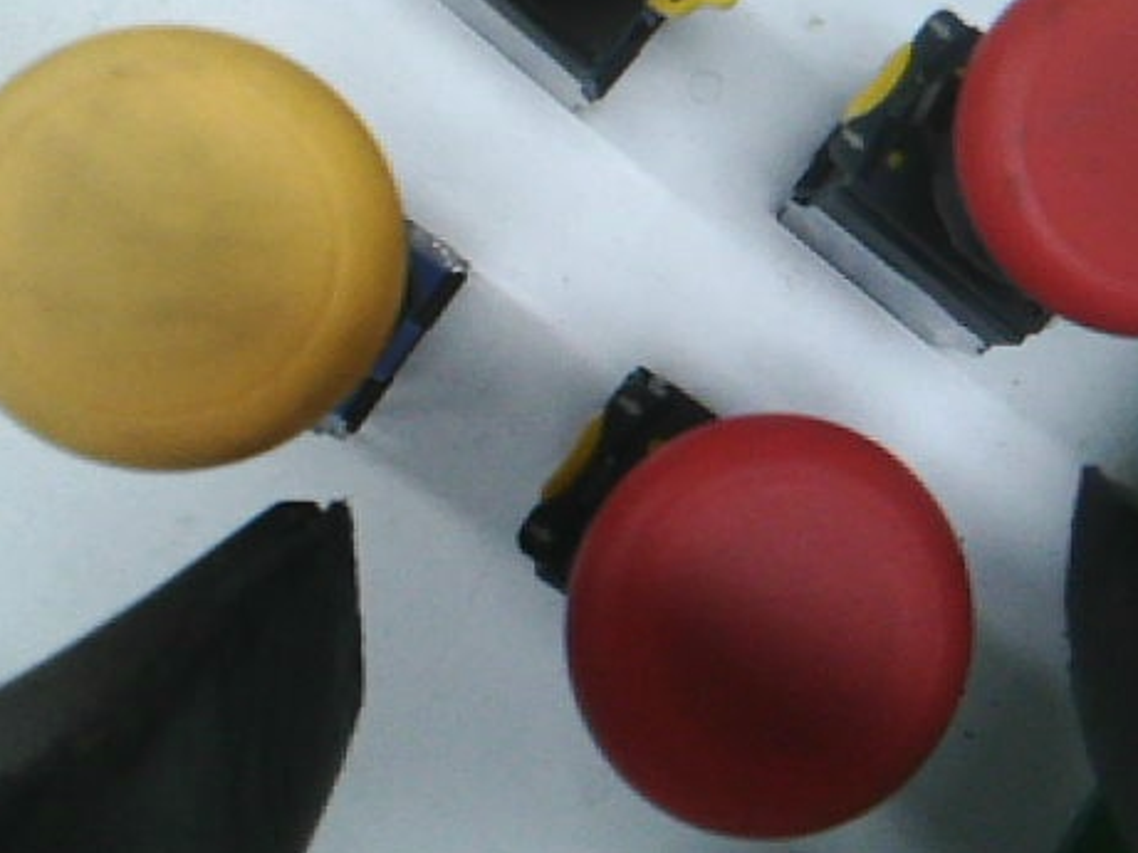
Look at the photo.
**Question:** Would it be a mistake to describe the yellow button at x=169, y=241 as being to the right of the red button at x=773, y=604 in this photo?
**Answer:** Yes

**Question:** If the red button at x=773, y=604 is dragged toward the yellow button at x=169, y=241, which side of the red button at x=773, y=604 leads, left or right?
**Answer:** Left

